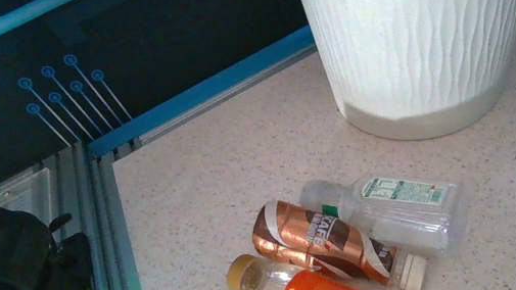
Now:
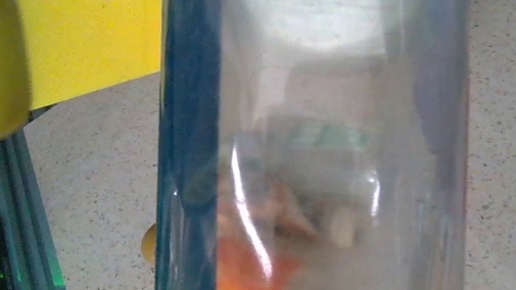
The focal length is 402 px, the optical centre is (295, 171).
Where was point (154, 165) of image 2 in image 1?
[234, 206]
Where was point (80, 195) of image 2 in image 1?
[162, 227]
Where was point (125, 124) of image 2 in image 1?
[206, 167]
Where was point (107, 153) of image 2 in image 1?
[189, 192]
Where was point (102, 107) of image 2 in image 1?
[185, 152]
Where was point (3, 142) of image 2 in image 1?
[91, 175]
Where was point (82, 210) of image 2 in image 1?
[164, 240]
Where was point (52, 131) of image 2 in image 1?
[138, 168]
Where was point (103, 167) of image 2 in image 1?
[185, 204]
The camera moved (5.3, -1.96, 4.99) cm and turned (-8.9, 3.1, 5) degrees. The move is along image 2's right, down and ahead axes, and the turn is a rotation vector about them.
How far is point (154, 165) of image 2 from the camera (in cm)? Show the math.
Match in image 1: (234, 206)
Lens distortion: small
Without the rotation = (234, 206) rotated by (8.9, -3.1, -5) degrees = (212, 150)
Disparity in x = 212 - 154 = 58 px
Pixels from centre = 212 - 295 = -83 px
Depth = (focal length * move right - pixels from centre * move ahead) / disparity = (402 * 5.3 - (-83) * 4.99) / 58 = (2130.6 - (-414.17)) / 58 = 2544.77 / 58 = 43.9 cm
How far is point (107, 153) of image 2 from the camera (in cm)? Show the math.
Match in image 1: (189, 192)
Lens distortion: small
Without the rotation = (189, 192) rotated by (8.9, -3.1, -5) degrees = (165, 140)
Disparity in x = 165 - 107 = 58 px
Pixels from centre = 165 - 295 = -130 px
Depth = (focal length * move right - pixels from centre * move ahead) / disparity = (402 * 5.3 - (-130) * 4.99) / 58 = (2130.6 - (-648.7)) / 58 = 2779.3 / 58 = 47.9 cm
